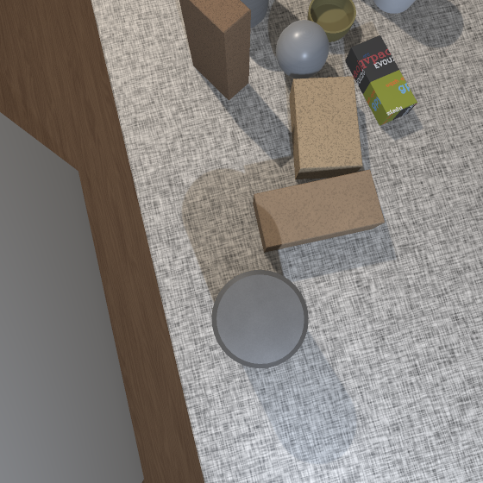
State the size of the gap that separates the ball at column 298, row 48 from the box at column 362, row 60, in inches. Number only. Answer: 1
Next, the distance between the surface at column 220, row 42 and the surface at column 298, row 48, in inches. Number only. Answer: 4
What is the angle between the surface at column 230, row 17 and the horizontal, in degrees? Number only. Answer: 0
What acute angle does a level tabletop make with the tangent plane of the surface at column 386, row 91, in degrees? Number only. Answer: 0
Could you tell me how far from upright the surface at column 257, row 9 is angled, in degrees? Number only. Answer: 2
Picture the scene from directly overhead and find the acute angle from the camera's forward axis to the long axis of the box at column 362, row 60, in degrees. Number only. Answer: 23
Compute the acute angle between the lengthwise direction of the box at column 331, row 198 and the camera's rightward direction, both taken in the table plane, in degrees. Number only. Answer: 12
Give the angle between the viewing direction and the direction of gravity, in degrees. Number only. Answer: 8
